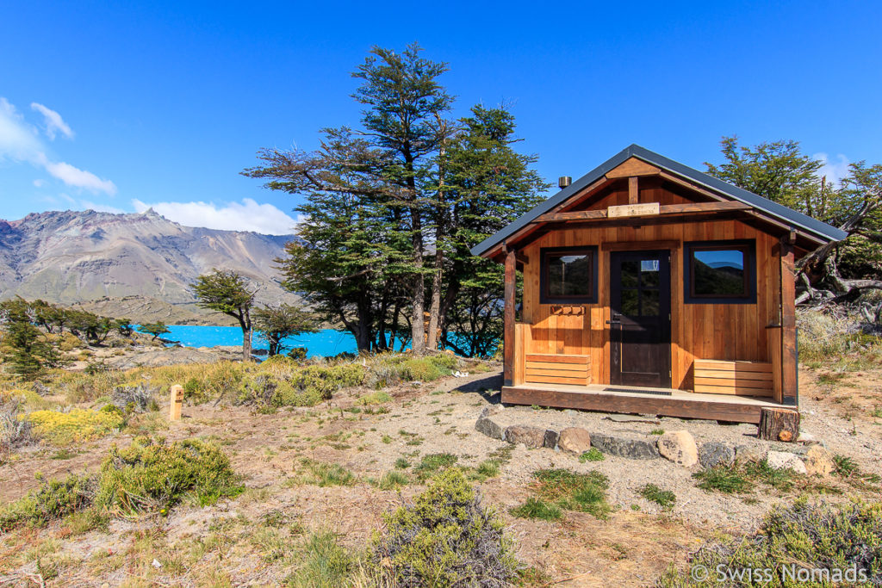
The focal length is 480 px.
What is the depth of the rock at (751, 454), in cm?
595.7
